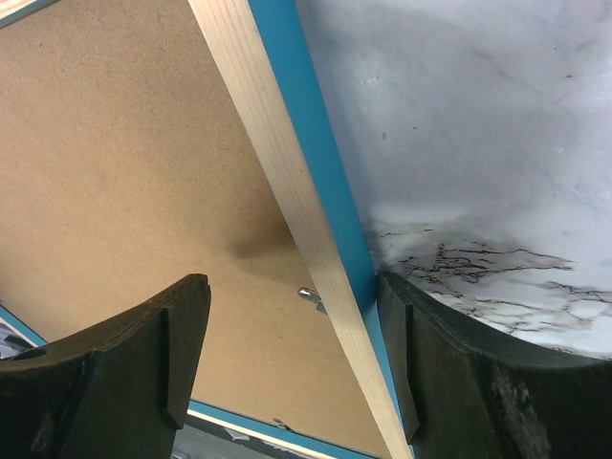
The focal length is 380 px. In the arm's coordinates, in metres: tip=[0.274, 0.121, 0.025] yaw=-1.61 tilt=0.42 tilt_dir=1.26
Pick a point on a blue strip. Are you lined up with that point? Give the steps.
Blue strip: pixel (277, 19)
Spot straight below the gripper: (300, 267)
Offset right in the picture ≈ -0.004 m
Offset up in the picture ≈ 0.092 m
Picture right, in the arm's axes = (cos(yaw), sin(yaw)) = (cos(-1.61), sin(-1.61)) = (-0.039, -0.999)
Picture up, in the arm's axes = (-sin(yaw), cos(yaw)) = (0.999, -0.039)
Move = offset right * picture right + offset up * picture up = -0.004 * (-0.039, -0.999) + 0.092 * (0.999, -0.039) = (0.092, 0.000) m
Goal = tip + move = (0.274, 0.121) + (0.092, 0.000) = (0.366, 0.121) m
Length of the move = sqrt(0.092^2 + 0.000^2) = 0.092 m
Lined up (within 0.02 m)? 0.092 >= 0.02, so no
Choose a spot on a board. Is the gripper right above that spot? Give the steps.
Board: pixel (135, 186)
Spot straight below the gripper: (300, 267)
Offset right in the picture ≈ -0.078 m
Offset up in the picture ≈ 0.020 m
Picture right, in the arm's axes = (cos(yaw), sin(yaw)) = (cos(-1.61), sin(-1.61)) = (-0.039, -0.999)
Picture up, in the arm's axes = (-sin(yaw), cos(yaw)) = (0.999, -0.039)
Move = offset right * picture right + offset up * picture up = -0.078 * (-0.039, -0.999) + 0.020 * (0.999, -0.039) = (0.023, 0.077) m
Goal = tip + move = (0.274, 0.121) + (0.023, 0.077) = (0.297, 0.198) m
Length of the move = sqrt(0.023^2 + 0.077^2) = 0.080 m
Lined up (within 0.02 m)? 0.080 >= 0.02, so no
